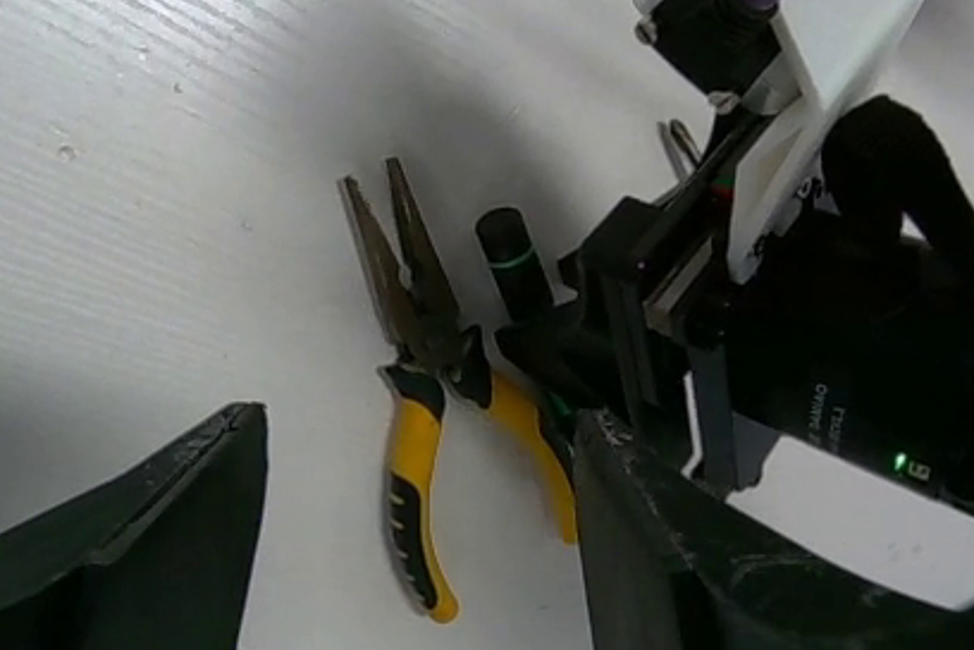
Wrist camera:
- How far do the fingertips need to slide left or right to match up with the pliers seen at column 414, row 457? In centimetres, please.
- 0.7 cm to the left, more or less.
